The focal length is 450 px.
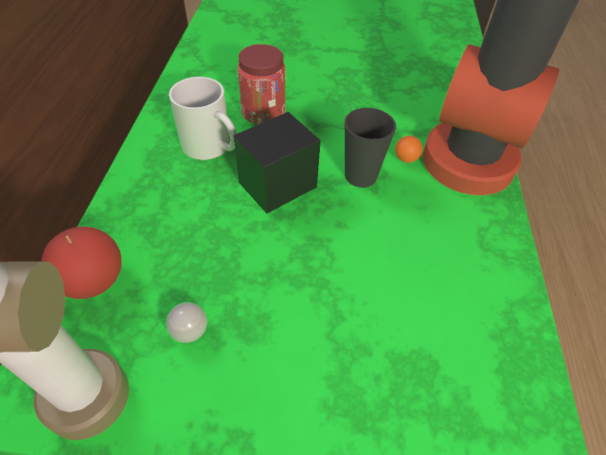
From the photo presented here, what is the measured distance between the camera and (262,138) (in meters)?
0.58

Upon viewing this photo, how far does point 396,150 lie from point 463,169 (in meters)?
0.10

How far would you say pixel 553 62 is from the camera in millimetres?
2019

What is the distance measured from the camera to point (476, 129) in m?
0.59

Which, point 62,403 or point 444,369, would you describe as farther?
point 444,369

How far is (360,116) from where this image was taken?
0.62 meters

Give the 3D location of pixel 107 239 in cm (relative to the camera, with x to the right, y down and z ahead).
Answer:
(-21.9, 1.3, 50.9)

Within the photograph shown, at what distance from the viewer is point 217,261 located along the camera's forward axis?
1.861 ft

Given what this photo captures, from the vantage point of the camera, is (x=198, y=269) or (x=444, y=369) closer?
(x=444, y=369)

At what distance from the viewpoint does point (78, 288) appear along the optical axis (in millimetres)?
485

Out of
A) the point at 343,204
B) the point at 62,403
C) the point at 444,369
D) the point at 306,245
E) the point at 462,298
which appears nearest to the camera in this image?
the point at 62,403

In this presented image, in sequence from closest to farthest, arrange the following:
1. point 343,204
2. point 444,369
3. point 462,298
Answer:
point 444,369 → point 462,298 → point 343,204

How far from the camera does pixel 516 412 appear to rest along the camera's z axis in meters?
0.46

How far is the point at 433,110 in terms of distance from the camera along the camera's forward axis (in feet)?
2.53

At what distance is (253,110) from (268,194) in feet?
0.61

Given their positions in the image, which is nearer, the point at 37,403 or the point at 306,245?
the point at 37,403

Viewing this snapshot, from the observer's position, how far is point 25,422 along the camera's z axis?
1.453 feet

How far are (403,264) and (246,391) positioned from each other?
0.24 m

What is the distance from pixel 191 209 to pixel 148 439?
0.29 metres

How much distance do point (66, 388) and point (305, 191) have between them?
14.80 inches

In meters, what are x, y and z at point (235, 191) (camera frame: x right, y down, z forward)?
(-0.096, -0.052, 0.643)

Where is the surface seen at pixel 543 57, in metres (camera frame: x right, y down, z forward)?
(0.273, -0.193, 0.516)

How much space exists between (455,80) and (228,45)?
19.32 inches
